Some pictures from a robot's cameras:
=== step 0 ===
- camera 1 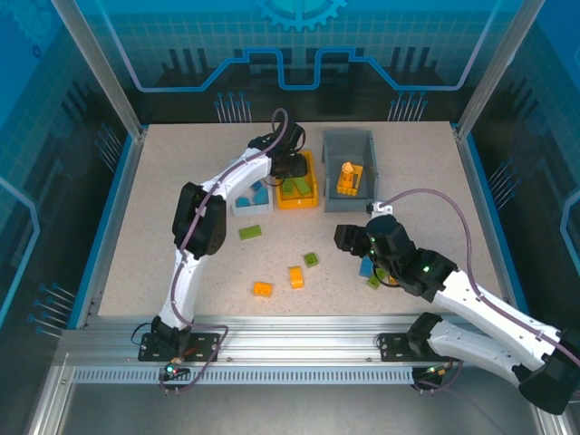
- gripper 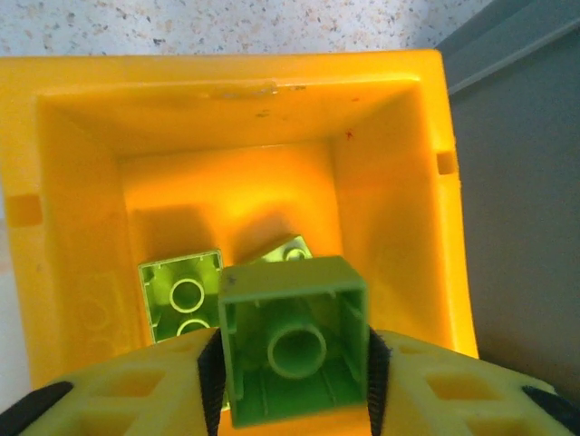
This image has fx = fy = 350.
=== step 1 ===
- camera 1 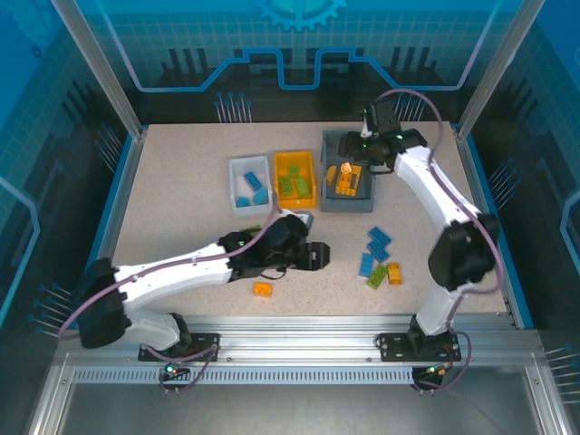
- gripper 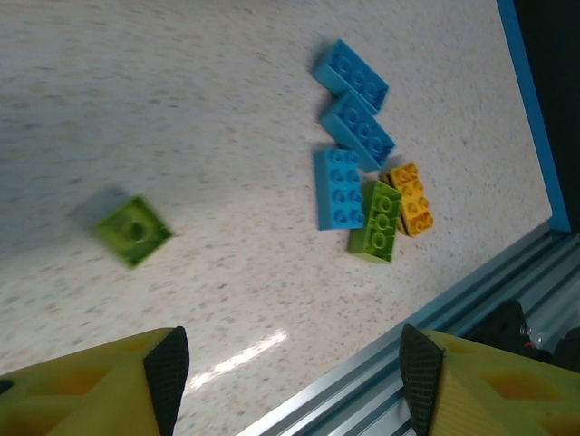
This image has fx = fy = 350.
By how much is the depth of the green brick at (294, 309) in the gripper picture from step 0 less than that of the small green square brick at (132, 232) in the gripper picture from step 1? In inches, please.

4.3 inches

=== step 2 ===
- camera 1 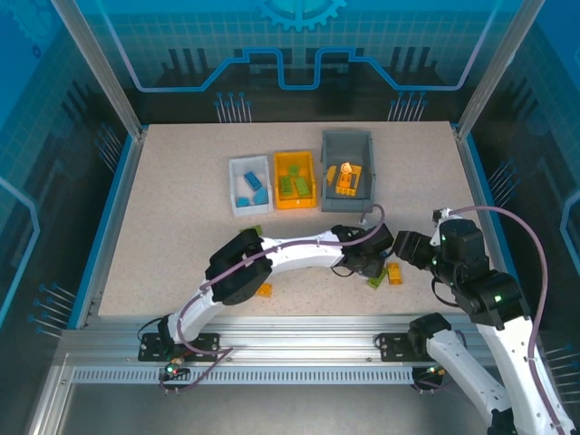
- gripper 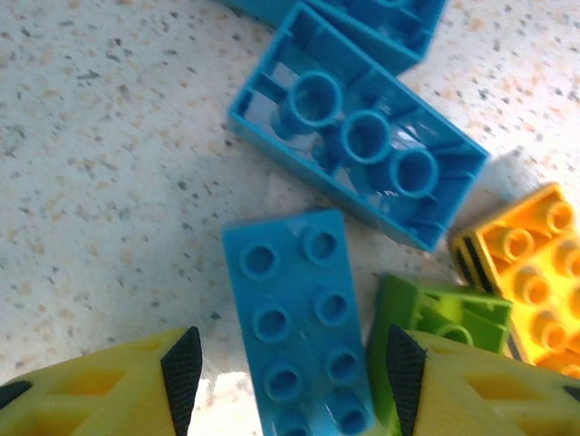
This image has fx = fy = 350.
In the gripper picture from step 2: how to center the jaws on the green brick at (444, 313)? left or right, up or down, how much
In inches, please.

right 1.7 inches, up 0.1 inches

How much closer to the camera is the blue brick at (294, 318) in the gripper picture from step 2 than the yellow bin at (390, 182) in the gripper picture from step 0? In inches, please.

1.4 inches

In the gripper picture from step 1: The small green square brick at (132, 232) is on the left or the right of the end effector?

left

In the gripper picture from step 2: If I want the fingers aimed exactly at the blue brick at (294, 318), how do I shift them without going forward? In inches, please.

right 0.0 inches, up 0.3 inches

